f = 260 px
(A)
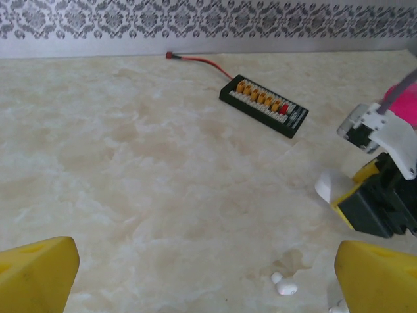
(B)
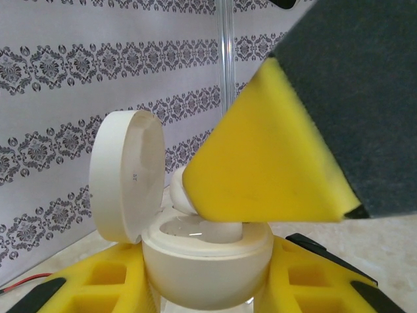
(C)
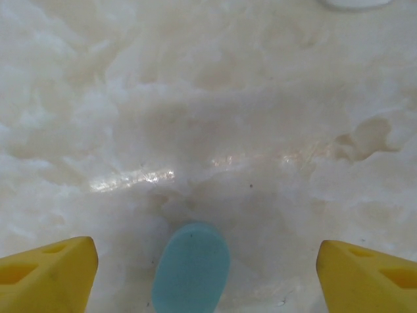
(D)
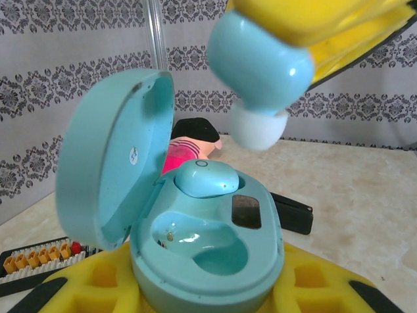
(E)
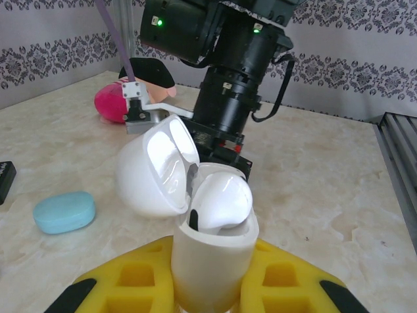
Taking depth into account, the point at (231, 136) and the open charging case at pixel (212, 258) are one hundred seventy-nine millimetres apart.
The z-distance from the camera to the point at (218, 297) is sixty-three millimetres.
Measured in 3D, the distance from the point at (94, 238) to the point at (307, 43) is six hundred ten millimetres.
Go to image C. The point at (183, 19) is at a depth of one hundred seventy-two millimetres.
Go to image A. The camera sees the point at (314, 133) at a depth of four hundred forty millimetres.
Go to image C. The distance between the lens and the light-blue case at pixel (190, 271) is one hundred forty-eight millimetres.
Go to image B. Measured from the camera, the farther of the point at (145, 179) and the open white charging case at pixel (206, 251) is the point at (145, 179).
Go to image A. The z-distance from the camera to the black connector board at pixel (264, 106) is four hundred thirty-four millimetres.
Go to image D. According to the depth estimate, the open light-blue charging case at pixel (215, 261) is sixty-seven millimetres from the camera.
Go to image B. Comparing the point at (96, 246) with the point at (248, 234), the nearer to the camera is the point at (248, 234).
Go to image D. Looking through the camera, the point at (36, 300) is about fifty-three millimetres away.
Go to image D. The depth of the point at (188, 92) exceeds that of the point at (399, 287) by five hundred forty-two millimetres.
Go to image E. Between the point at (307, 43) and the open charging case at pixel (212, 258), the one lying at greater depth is the point at (307, 43).
